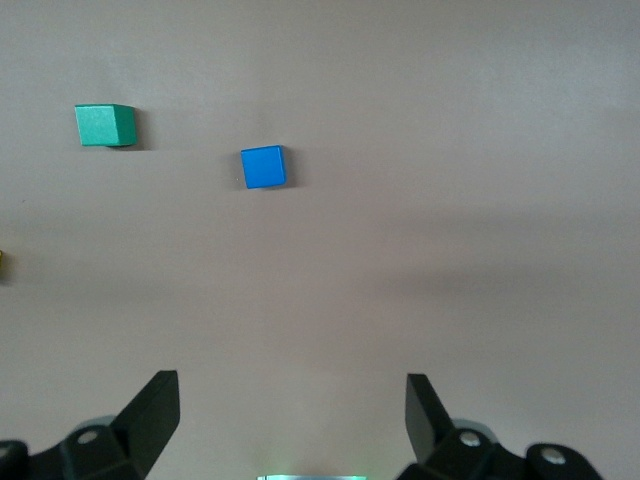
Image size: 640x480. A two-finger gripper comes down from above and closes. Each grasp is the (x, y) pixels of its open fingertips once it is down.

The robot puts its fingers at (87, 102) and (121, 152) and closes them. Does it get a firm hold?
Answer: Yes

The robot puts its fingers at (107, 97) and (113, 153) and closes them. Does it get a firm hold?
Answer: Yes

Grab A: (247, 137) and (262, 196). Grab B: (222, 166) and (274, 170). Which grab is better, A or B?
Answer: A

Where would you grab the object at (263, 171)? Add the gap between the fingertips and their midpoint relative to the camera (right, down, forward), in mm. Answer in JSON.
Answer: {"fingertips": [[239, 169], [293, 162]], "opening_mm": 74, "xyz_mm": [-75, -102, 522]}

